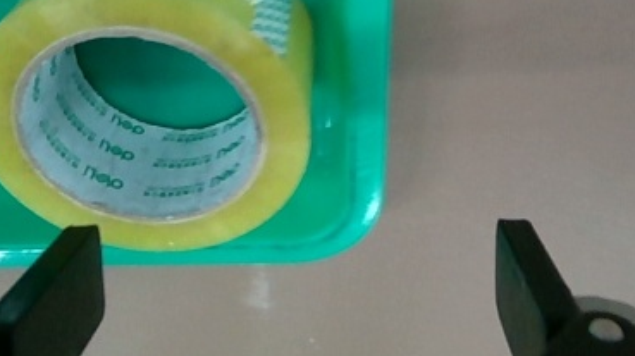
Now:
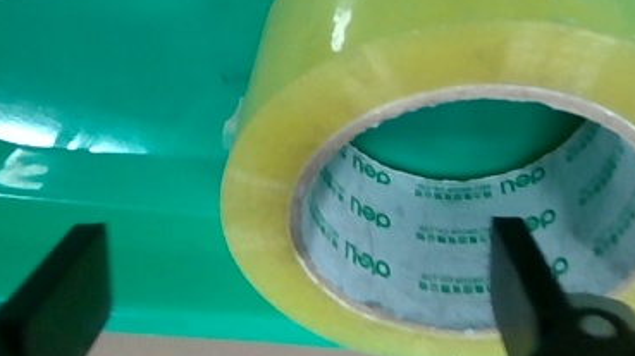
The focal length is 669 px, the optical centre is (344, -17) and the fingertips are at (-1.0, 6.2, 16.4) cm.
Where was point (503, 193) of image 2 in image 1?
[223, 132]
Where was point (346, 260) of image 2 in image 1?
[84, 176]
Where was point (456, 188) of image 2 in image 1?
[195, 133]
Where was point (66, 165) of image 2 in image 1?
out of view
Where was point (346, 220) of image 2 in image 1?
[92, 153]
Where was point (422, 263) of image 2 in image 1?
[151, 181]
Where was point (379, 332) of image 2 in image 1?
[109, 225]
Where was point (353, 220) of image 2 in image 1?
[99, 154]
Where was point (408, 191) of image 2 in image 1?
[157, 138]
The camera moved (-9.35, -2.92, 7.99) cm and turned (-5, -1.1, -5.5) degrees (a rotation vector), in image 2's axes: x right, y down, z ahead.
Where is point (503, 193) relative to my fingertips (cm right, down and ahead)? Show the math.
In image 1: (223, 132)
Lens distortion: small
Without the rotation = (223, 132) rotated by (5, 1.1, 5.5) degrees = (227, 60)
Parallax in x = 227 - 503 = -276 px
Pixels from centre = 227 - 344 = -117 px
Depth = (focal length * move right - pixels from centre * move ahead) / parallax = (669 * (-9.35) - (-117) * 7.99) / (-276) = (-6255.15 - (-934.83)) / (-276) = -5320.32 / (-276) = 19.3 cm
Right of the camera = (x - centre x) * depth / focal length = (503 - 344) * 19.3 / 669 = 4.6 cm
Down from the camera = (y - centre y) * depth / focal length = (193 - (-17)) * 19.3 / 669 = 6.1 cm
Offset = (right, down, depth) - fingertips = (4.6, 6.1, 19.3) - (-1.0, 6.2, 16.4) = (5.6, -0.1, 2.9) cm
Between the fingers? no
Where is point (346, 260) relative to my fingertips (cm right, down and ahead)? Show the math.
In image 1: (84, 176)
Lens distortion: small
Without the rotation = (84, 176) rotated by (5, 1.1, 5.5) degrees = (89, 89)
Parallax in x = 89 - 346 = -257 px
Pixels from centre = 89 - 344 = -255 px
Depth = (focal length * move right - pixels from centre * move ahead) / parallax = (669 * (-9.35) - (-255) * 7.99) / (-257) = (-6255.15 - (-2037.45)) / (-257) = -4217.7 / (-257) = 16.4 cm
Right of the camera = (x - centre x) * depth / focal length = (346 - 344) * 16.4 / 669 = 0.0 cm
Down from the camera = (y - centre y) * depth / focal length = (260 - (-17)) * 16.4 / 669 = 6.8 cm
Offset = (right, down, depth) - fingertips = (0.0, 6.8, 16.4) - (-1.0, 6.2, 16.4) = (1.0, 0.6, 0.0) cm
Between the fingers? yes
